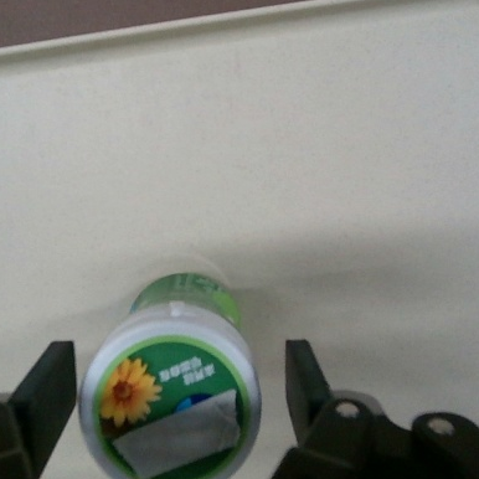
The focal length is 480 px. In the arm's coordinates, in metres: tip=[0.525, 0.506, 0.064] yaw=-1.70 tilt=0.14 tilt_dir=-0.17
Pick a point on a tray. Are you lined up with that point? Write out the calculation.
Tray: at (370, 156)
Spot straight below the gripper: (181, 353)
Gap right in the image ≈ 0.086 m
Gap up in the image ≈ 0.068 m
Image right, in the arm's axes = (cos(yaw), sin(yaw)) = (cos(-1.70), sin(-1.70)) = (-0.129, -0.992)
Image up, in the arm's axes = (-sin(yaw), cos(yaw)) = (0.992, -0.129)
Move = gap right × image right + gap up × image up = 0.086 × (-0.129, -0.992) + 0.068 × (0.992, -0.129) = (0.056, -0.094) m
Target = tip + move = (0.525, 0.506) + (0.056, -0.094) = (0.581, 0.412) m
Length of the move = √(0.056² + (-0.094)²) = 0.109 m
Lined up (within 0.02 m)? 0.109 ≥ 0.02, so no
